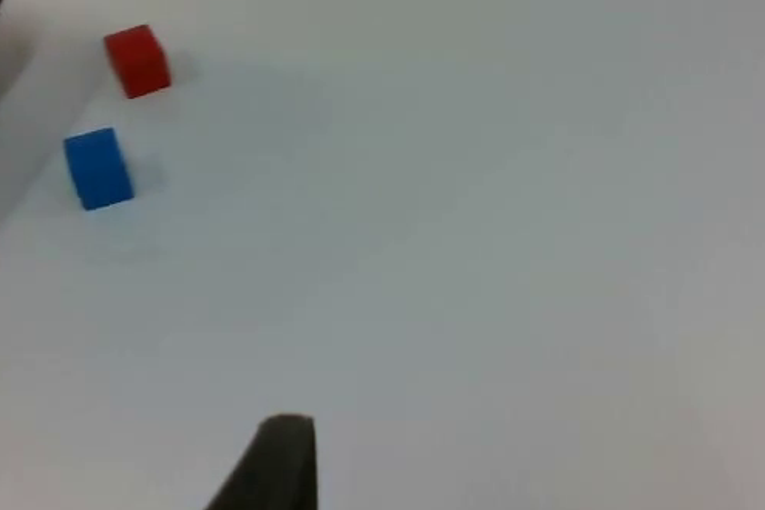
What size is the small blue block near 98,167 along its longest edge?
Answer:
4.0 centimetres.
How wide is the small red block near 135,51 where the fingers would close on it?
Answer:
3.0 centimetres.
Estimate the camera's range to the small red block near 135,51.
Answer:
56.1 centimetres.
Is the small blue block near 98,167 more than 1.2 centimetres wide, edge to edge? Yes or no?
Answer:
Yes.
